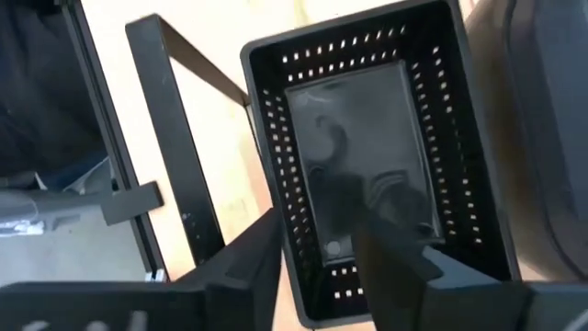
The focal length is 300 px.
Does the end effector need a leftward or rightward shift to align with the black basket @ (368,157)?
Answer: right
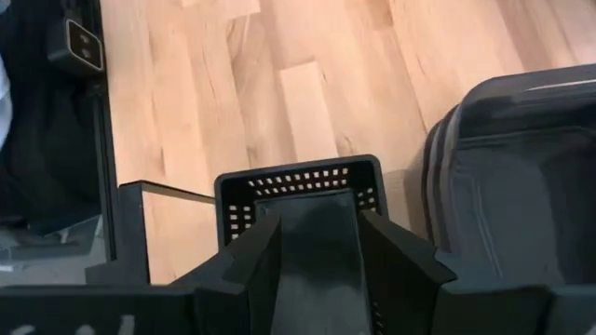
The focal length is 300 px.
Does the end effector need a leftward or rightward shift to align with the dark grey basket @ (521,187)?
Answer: right
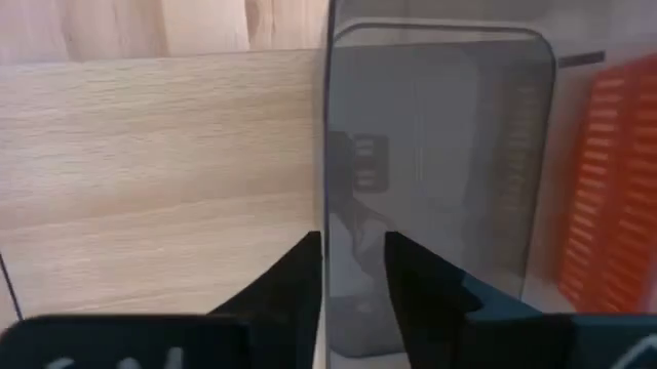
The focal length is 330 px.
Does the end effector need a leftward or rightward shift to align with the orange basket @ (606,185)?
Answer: right
